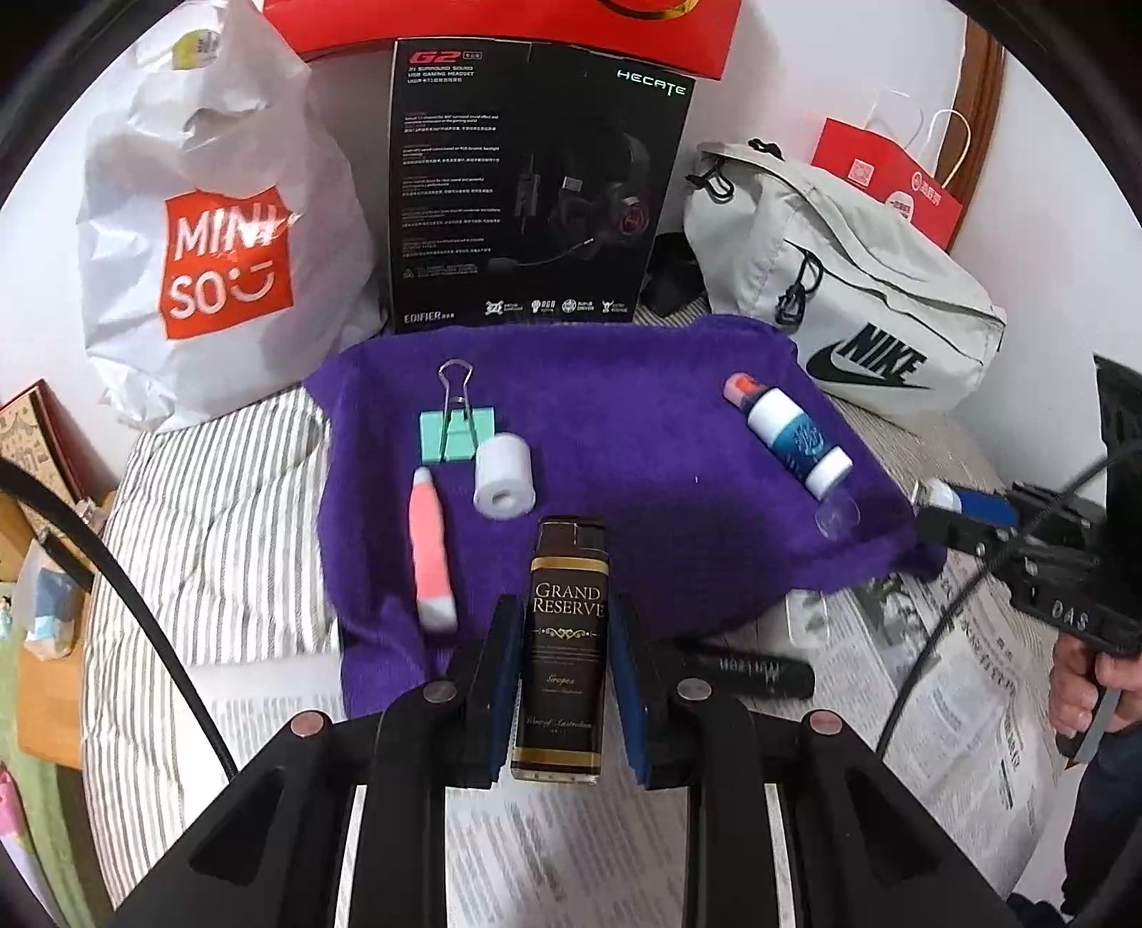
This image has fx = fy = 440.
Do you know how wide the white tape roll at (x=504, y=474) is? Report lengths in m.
0.028 m

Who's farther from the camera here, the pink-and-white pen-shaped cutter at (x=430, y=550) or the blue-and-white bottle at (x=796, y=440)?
The blue-and-white bottle

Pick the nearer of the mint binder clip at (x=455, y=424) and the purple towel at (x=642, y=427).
The mint binder clip

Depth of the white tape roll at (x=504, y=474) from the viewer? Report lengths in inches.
8.0 in

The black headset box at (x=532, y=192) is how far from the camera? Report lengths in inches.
10.0 in

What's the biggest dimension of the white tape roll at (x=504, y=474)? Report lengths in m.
0.044 m

